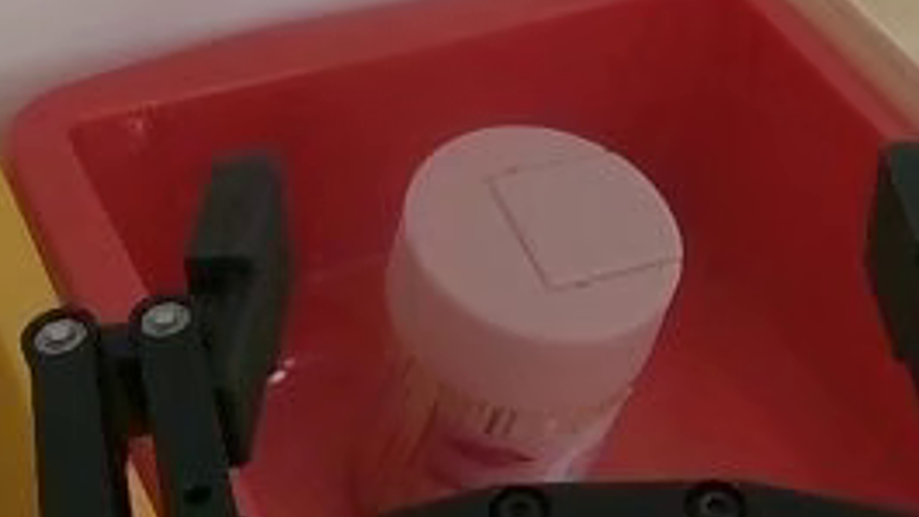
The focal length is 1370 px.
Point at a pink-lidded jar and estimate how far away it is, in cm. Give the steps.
Position in the image: (532, 279)
Endpoints: (388, 308), (649, 347)
Apparent span = sqrt((649 - 388)^2 + (347 - 308)^2) = 264 px
True span: about 4.6 cm
Distance = focal length * true span / apparent span = 1370 * 4.6 / 264 = 23.9 cm
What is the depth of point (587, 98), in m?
0.336
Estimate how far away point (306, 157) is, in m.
0.288
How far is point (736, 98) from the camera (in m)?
0.356
